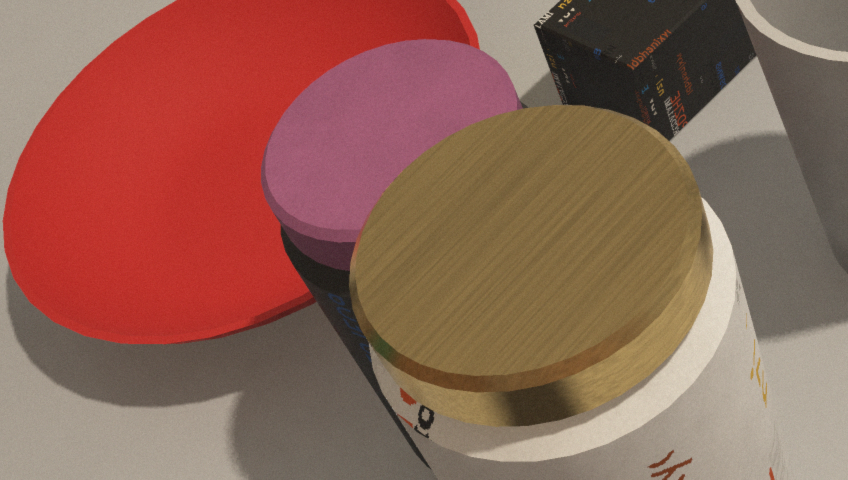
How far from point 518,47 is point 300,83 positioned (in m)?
0.09

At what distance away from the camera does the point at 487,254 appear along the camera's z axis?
248mm

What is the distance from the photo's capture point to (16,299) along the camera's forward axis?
1.674 ft

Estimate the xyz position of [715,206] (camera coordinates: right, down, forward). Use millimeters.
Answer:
(90, -10, 428)

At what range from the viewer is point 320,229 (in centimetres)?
31.2

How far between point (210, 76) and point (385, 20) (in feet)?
0.25

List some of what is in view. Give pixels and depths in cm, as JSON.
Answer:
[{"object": "jar", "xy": [563, 308], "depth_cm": 23.4}]

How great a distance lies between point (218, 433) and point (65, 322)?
0.06m

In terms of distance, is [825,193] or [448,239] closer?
[448,239]

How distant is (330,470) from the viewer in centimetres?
41.3

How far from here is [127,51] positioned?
0.53 meters

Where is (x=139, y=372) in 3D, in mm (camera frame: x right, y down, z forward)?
(-96, 45, 465)

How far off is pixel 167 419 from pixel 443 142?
0.696 feet

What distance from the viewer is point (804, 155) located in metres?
0.36

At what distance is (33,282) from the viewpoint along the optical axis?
0.46 metres

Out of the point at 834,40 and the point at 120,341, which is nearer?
the point at 834,40

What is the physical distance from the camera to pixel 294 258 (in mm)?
335
